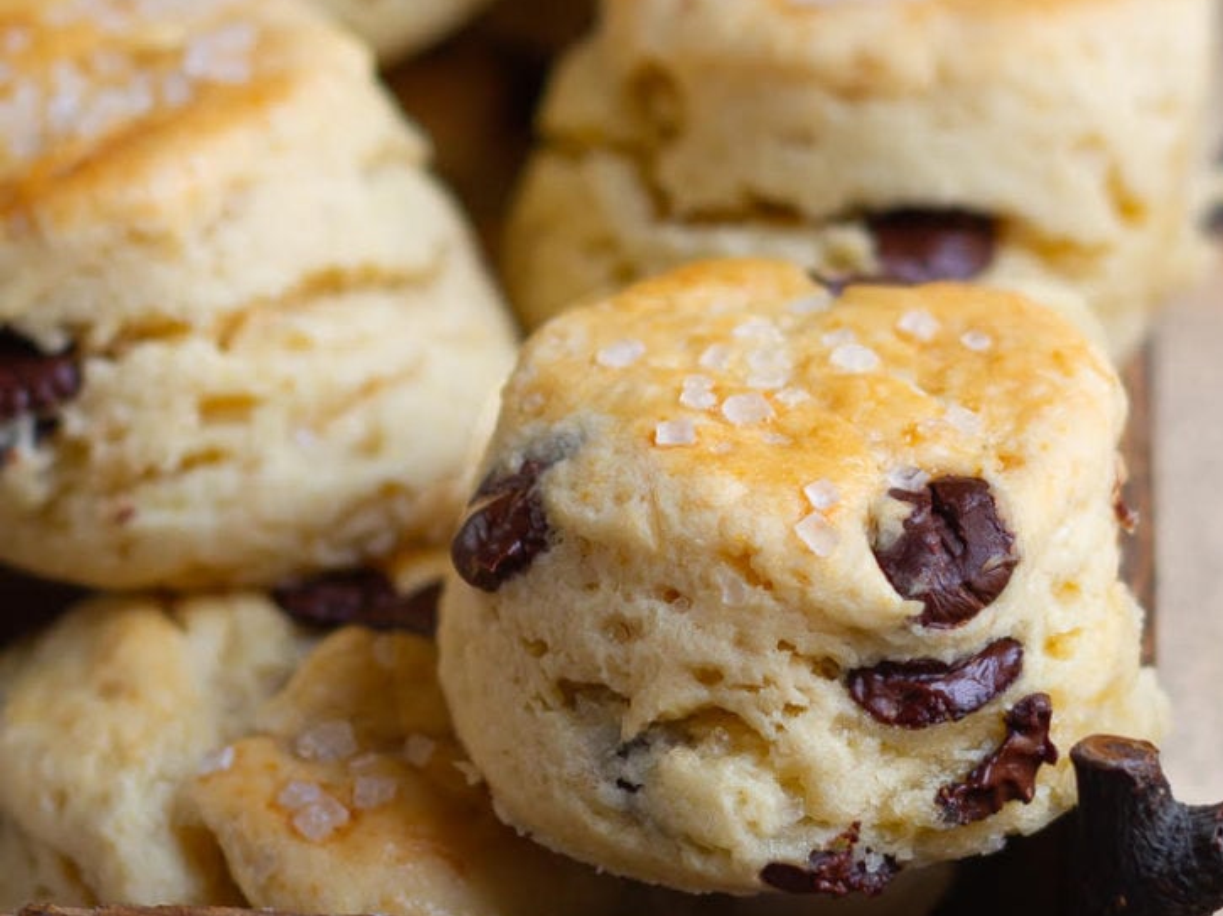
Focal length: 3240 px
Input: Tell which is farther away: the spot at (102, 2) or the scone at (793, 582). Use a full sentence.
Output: Out of the spot at (102, 2) and the scone at (793, 582), the one further from the camera is the spot at (102, 2).
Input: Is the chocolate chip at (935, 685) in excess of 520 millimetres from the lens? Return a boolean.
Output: False
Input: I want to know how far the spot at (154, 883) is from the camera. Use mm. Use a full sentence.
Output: The camera depth at the spot at (154, 883) is 280 millimetres.
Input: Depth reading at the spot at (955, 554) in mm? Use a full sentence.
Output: The camera is separated from the spot at (955, 554) by 248 millimetres.
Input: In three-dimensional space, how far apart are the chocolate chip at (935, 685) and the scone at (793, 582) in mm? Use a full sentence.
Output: The real-world distance between the chocolate chip at (935, 685) and the scone at (793, 582) is approximately 14 millimetres.
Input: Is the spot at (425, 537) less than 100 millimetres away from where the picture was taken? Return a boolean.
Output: False
